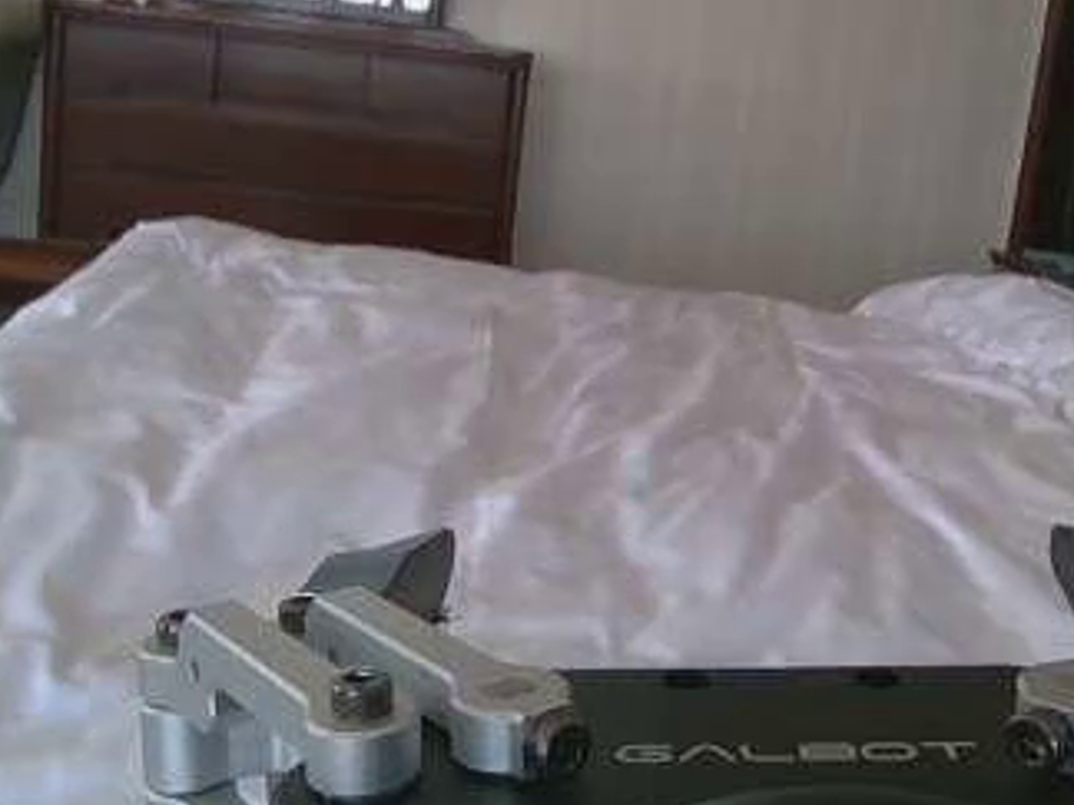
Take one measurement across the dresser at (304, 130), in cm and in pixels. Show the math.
Physical size ≈ 109.6 cm
Opposite edges: (45, 118), (518, 141)
Size in pixels = √((518 - 45)² + (141 - 118)²) = 474 px
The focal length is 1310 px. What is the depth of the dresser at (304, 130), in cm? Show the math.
Distance from the camera = focal length × physical size / size in pixels = 1310 × 109.6 / 474 = 302.9 cm
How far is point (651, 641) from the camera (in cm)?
76.5
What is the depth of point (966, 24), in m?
3.799
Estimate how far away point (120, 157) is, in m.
3.067
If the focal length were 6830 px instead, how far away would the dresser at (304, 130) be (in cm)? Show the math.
Distance from the camera = focal length × physical size / size in pixels = 6830 × 109.6 / 474 = 1579.3 cm
